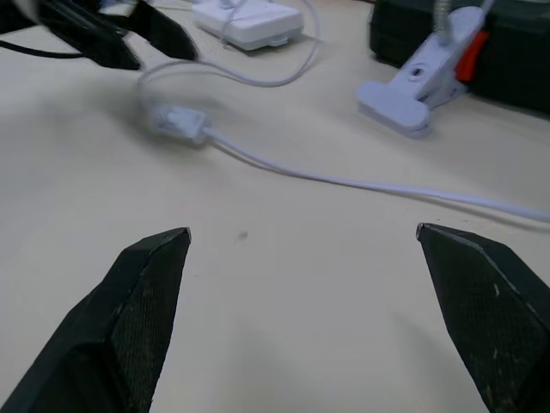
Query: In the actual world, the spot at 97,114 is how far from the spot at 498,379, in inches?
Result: Around 14.3 inches.
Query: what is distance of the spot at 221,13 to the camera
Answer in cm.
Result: 44.6 centimetres, roughly.
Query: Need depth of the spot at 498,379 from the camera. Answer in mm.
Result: Maybe 65 millimetres.
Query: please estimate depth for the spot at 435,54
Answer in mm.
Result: The spot at 435,54 sits about 302 millimetres away.
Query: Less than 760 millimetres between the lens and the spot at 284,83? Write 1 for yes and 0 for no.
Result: 1
